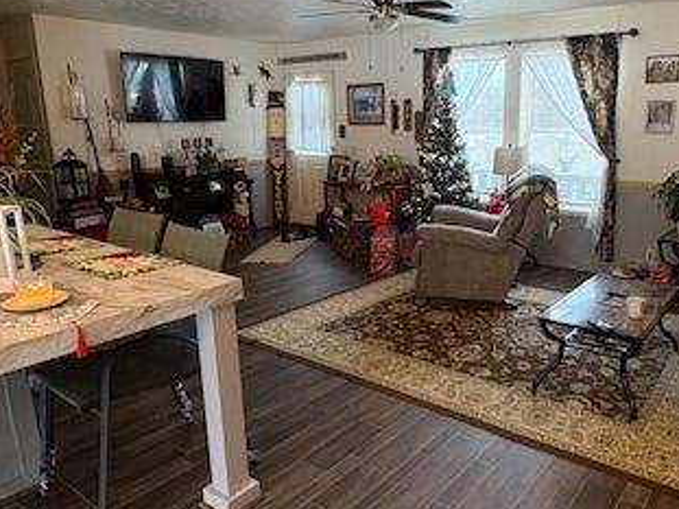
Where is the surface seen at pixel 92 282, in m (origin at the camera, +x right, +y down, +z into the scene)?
(-0.80, 0.09, 1.99)

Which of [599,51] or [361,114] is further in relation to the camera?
[361,114]

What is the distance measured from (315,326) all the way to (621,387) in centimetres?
199

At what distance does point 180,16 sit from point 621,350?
4.71 m

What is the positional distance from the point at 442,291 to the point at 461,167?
1.80m

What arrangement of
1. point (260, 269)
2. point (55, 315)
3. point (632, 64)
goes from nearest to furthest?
point (55, 315)
point (632, 64)
point (260, 269)

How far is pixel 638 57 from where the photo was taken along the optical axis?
14.1ft

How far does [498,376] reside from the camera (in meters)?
2.99

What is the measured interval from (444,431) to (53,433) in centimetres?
172

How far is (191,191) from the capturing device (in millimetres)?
6363

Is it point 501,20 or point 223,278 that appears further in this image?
point 501,20

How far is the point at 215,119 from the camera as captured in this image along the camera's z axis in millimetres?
6674

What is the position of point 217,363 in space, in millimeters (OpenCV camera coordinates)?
(-396, 374, 1970)

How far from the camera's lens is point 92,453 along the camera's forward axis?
8.56ft

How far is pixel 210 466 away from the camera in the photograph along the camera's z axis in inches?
92.6

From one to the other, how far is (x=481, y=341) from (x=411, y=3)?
8.00ft

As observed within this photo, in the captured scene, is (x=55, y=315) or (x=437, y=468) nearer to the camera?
(x=55, y=315)

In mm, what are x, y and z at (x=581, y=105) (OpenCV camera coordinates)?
(2203, -1333, 4653)

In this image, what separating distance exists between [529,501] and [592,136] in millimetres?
3631

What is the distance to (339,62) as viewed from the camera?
6.51 m

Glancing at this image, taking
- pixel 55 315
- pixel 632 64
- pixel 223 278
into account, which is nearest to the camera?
pixel 55 315

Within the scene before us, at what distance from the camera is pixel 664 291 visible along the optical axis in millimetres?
2860

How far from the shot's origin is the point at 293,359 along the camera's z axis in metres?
3.40
